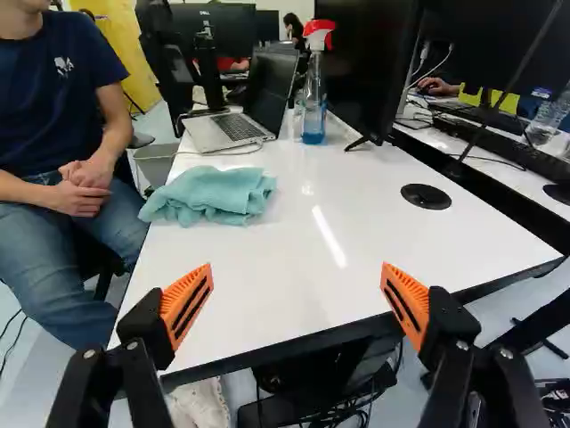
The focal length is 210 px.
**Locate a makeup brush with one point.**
Makeup brush not found

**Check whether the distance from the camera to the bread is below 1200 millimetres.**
Not in this picture

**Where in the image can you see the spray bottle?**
(x=312, y=84)

